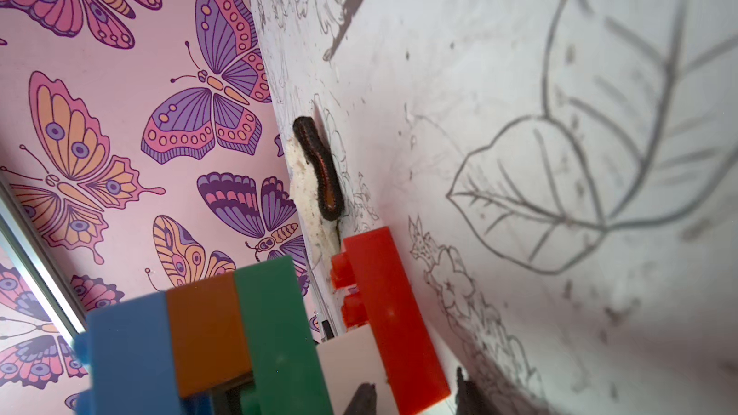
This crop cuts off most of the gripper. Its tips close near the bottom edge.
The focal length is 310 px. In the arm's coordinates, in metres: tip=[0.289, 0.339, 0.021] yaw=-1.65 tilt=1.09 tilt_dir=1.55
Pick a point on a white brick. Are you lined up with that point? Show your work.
White brick: pixel (349, 371)
Spot straight below the gripper: (456, 380)
Gap right in the picture ~ -0.019 m
Gap up in the picture ~ 0.001 m
Picture right, in the arm's axes = (cos(yaw), sin(yaw)) = (cos(-1.65), sin(-1.65)) = (-0.079, -0.997)
Picture up, in the arm's axes = (-sin(yaw), cos(yaw)) = (0.997, -0.079)
Move = gap right * picture right + gap up * picture up = -0.019 * (-0.079, -0.997) + 0.001 * (0.997, -0.079) = (0.002, 0.019) m
Goal = tip + move = (0.289, 0.339) + (0.002, 0.019) = (0.291, 0.358) m
Distance to move = sqrt(0.002**2 + 0.019**2) = 0.019 m
Lined up (within 0.02 m)? 0.019 < 0.02, so yes
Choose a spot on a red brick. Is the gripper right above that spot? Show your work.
Red brick: pixel (392, 317)
Spot straight below the gripper: (456, 380)
Gap right in the picture ~ -0.026 m
Gap up in the picture ~ 0.009 m
Picture right, in the arm's axes = (cos(yaw), sin(yaw)) = (cos(-1.65), sin(-1.65)) = (-0.079, -0.997)
Picture up, in the arm's axes = (-sin(yaw), cos(yaw)) = (0.997, -0.079)
Move = gap right * picture right + gap up * picture up = -0.026 * (-0.079, -0.997) + 0.009 * (0.997, -0.079) = (0.011, 0.025) m
Goal = tip + move = (0.289, 0.339) + (0.011, 0.025) = (0.300, 0.364) m
Distance to move = sqrt(0.011**2 + 0.025**2) = 0.027 m
Lined up (within 0.02 m)? 0.027 >= 0.02, so no
